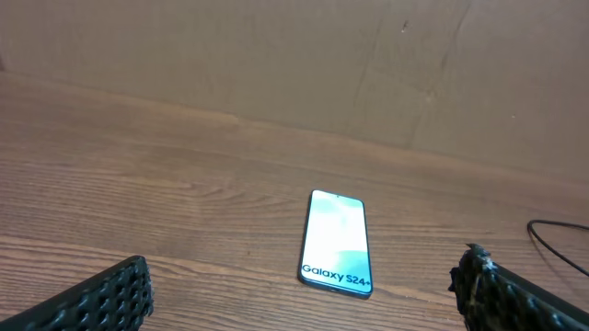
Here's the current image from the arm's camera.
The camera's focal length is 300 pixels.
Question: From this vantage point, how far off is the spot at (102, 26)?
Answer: 496 millimeters

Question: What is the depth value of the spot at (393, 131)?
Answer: 616 millimeters

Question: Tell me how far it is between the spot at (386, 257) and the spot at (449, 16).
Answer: 436 millimeters

